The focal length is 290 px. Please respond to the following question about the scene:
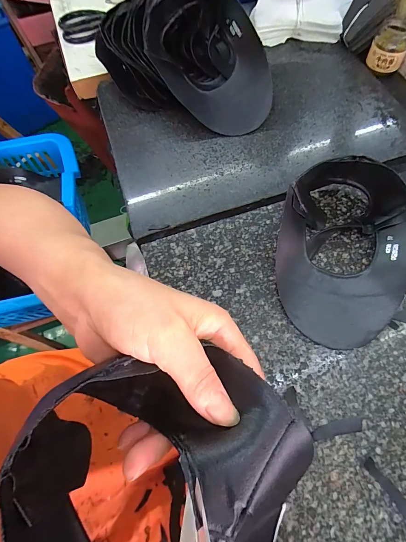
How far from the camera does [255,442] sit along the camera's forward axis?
0.145m

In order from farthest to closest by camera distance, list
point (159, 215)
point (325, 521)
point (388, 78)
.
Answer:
point (388, 78)
point (159, 215)
point (325, 521)

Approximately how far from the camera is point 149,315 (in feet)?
0.493

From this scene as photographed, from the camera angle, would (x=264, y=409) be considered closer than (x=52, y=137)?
Yes

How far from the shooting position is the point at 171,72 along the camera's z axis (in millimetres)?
466

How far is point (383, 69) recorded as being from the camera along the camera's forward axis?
0.490 meters

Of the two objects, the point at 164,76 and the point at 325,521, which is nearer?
the point at 325,521

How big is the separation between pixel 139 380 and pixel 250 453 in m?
0.079

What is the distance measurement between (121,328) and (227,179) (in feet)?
1.070

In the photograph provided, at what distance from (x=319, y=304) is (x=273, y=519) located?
0.201 metres

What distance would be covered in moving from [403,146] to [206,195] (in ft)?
1.025

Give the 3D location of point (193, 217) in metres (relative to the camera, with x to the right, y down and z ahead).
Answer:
(-0.008, -0.073, 0.397)

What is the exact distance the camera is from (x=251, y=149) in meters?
0.438

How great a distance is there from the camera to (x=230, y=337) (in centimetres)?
16.9

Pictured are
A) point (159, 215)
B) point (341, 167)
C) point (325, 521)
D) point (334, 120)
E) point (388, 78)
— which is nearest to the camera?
point (325, 521)

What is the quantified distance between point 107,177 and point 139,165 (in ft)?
4.007

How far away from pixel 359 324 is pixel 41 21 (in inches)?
91.62

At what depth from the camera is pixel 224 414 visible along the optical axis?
15.0cm

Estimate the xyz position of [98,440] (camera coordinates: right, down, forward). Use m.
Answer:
(-0.132, 0.223, 0.389)

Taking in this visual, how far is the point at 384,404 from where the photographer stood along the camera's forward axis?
0.271 m

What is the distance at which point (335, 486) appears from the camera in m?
0.249

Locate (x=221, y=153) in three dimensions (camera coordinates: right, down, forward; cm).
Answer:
(3.3, -18.1, 44.3)

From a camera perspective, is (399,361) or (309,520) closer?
(309,520)
